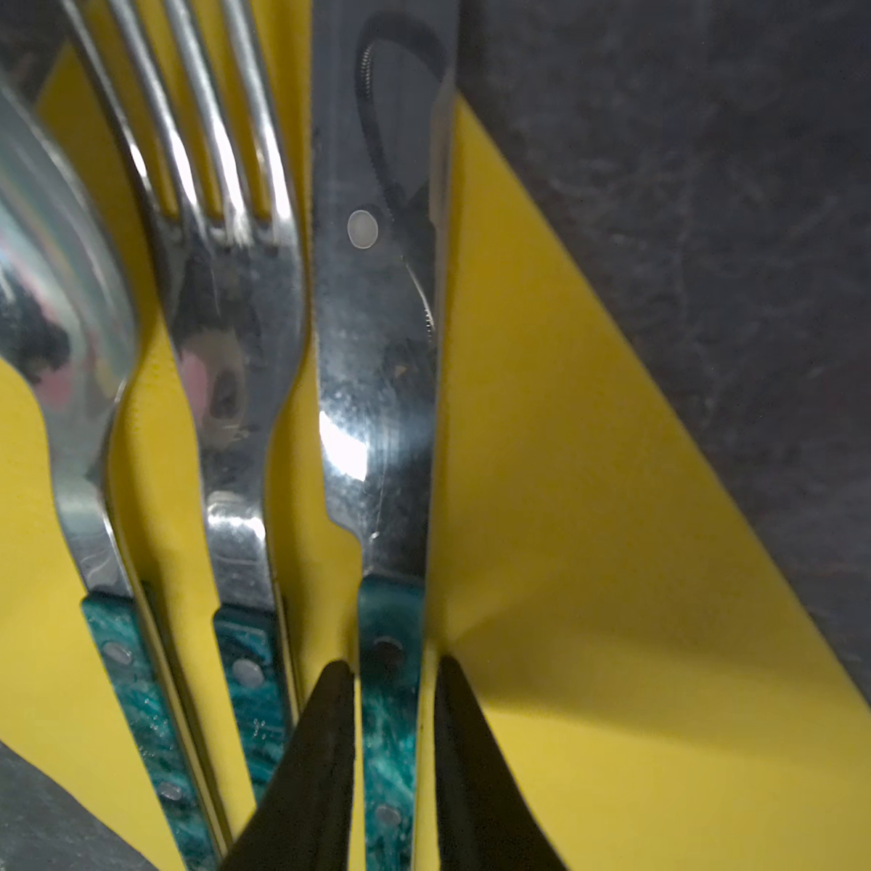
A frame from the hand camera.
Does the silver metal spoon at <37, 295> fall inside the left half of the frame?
Yes
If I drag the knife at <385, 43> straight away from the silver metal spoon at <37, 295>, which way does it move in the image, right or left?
Right
